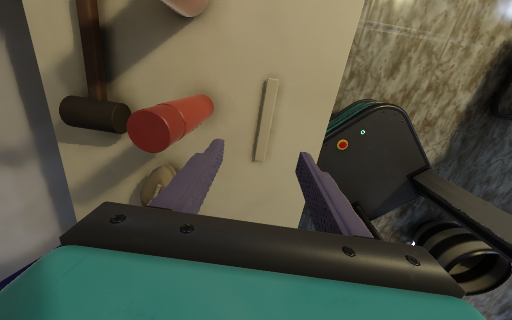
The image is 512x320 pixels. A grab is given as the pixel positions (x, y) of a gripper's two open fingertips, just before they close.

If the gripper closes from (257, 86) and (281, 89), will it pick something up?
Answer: No

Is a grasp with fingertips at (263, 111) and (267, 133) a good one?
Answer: No

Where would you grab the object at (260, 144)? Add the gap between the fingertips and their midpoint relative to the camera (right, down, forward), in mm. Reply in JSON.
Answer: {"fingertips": [[254, 121], [276, 123]], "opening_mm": 43, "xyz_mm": [18, -72, 382]}

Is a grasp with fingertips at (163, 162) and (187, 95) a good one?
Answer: Yes

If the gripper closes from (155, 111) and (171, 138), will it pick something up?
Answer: No

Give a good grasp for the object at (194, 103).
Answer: [[146, 97], [179, 150]]

